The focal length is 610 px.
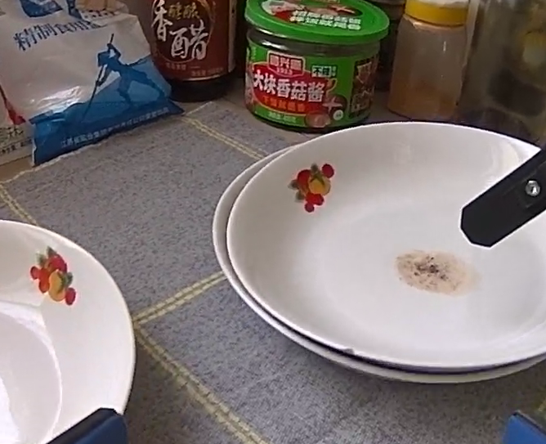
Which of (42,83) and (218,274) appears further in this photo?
(42,83)

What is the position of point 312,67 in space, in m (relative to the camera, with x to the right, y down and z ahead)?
(0.025, -0.102, 0.399)

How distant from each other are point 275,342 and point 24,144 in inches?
9.68

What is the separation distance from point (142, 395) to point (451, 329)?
0.134 meters

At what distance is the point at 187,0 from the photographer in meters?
0.419

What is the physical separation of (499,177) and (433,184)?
0.120 feet

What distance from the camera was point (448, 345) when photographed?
0.248 metres

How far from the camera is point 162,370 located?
0.248 metres

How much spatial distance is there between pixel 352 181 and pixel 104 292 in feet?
0.494

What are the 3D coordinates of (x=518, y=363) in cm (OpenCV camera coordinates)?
(8.6, 4.9, 19.9)

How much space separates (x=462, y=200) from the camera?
1.056 ft

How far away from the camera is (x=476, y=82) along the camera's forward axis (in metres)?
0.413

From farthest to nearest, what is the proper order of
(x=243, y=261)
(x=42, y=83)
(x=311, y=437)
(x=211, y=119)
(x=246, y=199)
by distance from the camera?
(x=211, y=119)
(x=42, y=83)
(x=246, y=199)
(x=243, y=261)
(x=311, y=437)

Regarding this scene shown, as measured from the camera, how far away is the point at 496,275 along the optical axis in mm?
279

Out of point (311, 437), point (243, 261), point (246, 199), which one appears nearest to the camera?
point (311, 437)

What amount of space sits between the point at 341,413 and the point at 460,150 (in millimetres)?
169

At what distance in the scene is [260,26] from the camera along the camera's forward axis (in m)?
0.399

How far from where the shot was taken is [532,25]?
0.373 metres

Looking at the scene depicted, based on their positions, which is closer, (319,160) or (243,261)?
(243,261)

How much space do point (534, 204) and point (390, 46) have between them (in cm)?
30.1

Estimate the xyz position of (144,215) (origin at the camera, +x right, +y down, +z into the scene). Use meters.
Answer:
(-0.072, -0.004, 0.338)

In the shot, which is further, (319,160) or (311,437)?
(319,160)

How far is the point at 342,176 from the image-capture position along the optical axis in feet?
1.079
